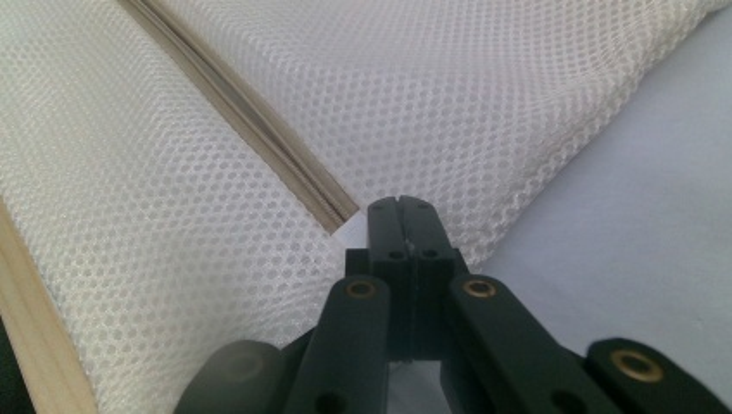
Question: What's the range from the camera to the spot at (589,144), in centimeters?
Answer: 11.4

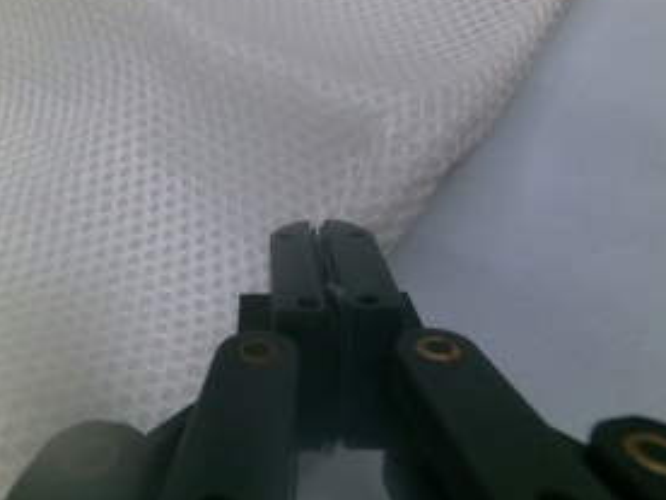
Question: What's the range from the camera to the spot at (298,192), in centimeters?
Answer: 11.4

